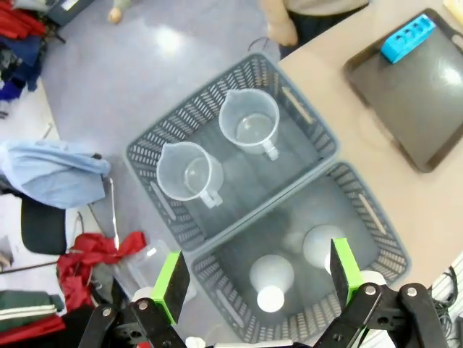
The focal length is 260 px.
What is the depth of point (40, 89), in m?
1.855
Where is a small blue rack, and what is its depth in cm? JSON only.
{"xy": [412, 34], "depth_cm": 42.4}
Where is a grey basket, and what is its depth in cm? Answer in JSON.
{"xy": [256, 180], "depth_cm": 51.2}
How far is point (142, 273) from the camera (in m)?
1.470
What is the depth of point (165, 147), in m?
0.426
